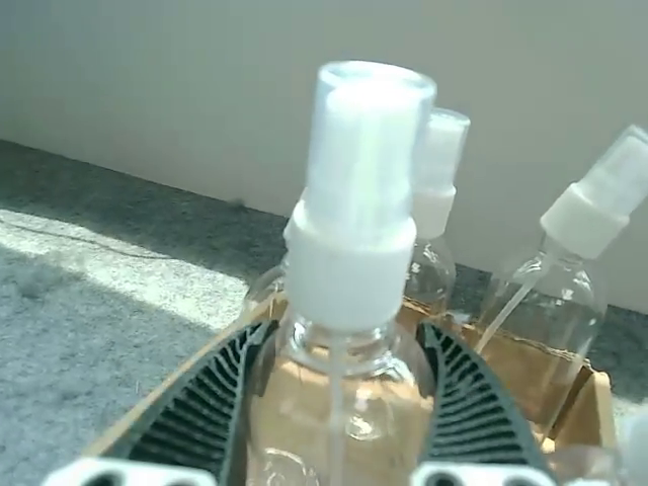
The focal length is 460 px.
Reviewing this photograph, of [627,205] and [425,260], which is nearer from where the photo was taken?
[627,205]

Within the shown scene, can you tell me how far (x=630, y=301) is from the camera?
325mm

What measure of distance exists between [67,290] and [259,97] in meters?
0.195

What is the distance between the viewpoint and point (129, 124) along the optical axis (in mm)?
415

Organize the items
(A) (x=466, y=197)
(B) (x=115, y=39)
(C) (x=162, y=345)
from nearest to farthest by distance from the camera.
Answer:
(C) (x=162, y=345)
(A) (x=466, y=197)
(B) (x=115, y=39)

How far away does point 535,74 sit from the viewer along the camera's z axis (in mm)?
288

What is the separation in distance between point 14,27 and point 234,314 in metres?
0.367

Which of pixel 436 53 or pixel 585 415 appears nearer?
pixel 585 415

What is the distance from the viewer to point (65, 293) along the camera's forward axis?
269 millimetres

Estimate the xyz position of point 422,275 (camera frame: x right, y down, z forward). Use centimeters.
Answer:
(3.2, 1.2, 16.9)

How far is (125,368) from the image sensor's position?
225 mm

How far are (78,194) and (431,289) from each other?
0.334 metres

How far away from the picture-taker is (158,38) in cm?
37.0

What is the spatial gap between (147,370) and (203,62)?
0.250 meters

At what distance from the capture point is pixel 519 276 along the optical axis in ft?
0.570

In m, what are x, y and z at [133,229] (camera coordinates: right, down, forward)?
(-0.153, -0.011, 0.346)

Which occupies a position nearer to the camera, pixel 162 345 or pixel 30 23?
pixel 162 345

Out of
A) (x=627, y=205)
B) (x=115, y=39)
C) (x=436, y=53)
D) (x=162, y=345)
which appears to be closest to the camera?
(x=627, y=205)

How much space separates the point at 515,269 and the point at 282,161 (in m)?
0.242

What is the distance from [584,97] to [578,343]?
185 millimetres

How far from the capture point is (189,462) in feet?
0.259

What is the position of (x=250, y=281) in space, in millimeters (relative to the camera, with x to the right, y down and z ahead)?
(-56, 25, 302)

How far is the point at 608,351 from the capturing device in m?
0.281
